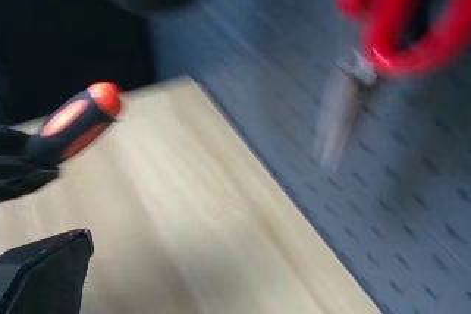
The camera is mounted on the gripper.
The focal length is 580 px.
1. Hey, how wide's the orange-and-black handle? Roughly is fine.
26 millimeters.
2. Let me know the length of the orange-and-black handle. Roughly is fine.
59 millimeters.
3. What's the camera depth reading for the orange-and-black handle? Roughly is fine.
306 millimeters.
